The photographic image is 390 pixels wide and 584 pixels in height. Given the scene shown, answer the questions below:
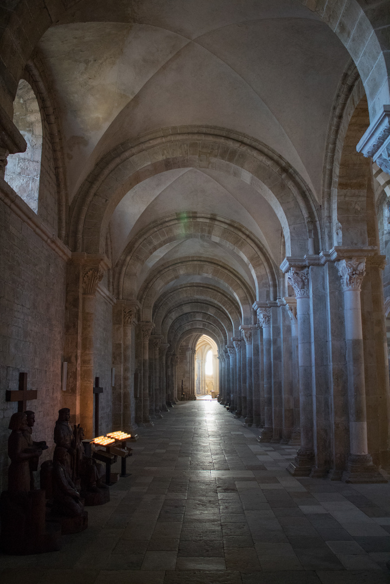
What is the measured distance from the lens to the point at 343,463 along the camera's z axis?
8.68 metres

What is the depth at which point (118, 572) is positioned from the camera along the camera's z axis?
446 centimetres

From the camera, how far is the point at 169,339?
3550cm

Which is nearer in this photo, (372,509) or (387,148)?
(387,148)

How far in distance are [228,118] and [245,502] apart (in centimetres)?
774

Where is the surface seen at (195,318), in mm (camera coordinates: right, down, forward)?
(21, 2025, 36812)

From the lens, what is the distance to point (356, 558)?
4750 mm

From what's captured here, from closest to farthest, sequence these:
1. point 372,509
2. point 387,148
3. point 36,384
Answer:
point 387,148, point 372,509, point 36,384

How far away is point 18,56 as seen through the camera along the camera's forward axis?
17.9 ft

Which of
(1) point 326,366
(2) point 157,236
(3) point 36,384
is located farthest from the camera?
(2) point 157,236

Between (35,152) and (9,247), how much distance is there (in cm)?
284

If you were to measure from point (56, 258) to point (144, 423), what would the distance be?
38.8 ft

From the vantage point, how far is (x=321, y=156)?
959 centimetres

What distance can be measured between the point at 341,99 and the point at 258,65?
5.36 feet

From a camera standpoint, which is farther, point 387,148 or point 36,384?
point 36,384

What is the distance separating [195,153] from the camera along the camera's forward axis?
37.0ft

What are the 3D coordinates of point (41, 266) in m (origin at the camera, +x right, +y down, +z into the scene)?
(-2.64, -0.43, 8.23)

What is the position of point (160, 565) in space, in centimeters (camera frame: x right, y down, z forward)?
(-34, 266, 463)

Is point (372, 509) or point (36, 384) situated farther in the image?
point (36, 384)

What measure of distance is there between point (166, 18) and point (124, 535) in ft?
25.0

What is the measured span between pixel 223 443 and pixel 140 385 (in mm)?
6771

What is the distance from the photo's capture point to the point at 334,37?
7855 mm

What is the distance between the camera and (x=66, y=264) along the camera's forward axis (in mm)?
9961
